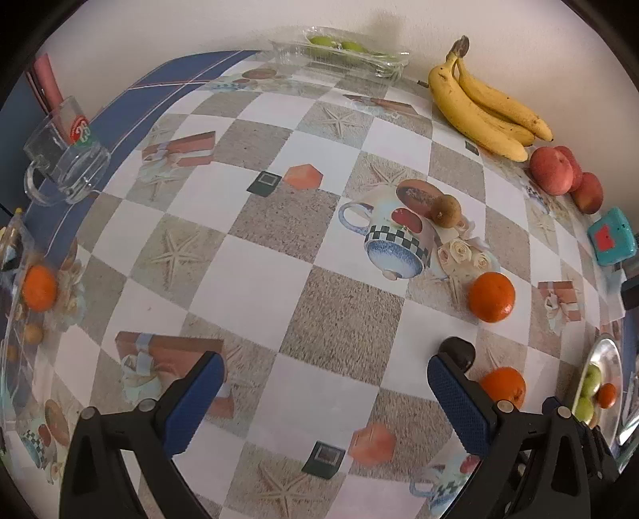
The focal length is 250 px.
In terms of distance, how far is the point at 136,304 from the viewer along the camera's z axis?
141 mm

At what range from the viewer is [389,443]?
0.127 metres

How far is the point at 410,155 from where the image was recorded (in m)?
0.203

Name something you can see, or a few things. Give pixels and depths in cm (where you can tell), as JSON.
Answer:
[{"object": "orange", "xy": [37, 287]}, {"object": "glass mug", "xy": [64, 159]}, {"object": "plum", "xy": [458, 351], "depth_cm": 13.4}]

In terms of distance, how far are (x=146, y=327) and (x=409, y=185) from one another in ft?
0.772

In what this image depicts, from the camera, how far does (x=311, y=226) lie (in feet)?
0.562

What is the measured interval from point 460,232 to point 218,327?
0.199 m

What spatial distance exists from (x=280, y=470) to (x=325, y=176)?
0.216m

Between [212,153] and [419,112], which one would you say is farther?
[419,112]

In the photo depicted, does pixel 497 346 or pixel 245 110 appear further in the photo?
pixel 245 110

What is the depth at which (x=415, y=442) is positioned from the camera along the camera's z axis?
128 millimetres

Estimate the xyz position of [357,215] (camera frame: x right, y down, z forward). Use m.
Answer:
(0.025, -0.049, 0.177)

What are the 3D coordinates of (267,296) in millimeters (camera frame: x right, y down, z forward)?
(-35, 10, 153)

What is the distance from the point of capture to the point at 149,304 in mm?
142

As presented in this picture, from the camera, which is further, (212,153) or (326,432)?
(212,153)

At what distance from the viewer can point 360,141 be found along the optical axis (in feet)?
0.668

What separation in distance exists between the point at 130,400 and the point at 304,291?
152mm

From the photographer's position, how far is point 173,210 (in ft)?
0.549
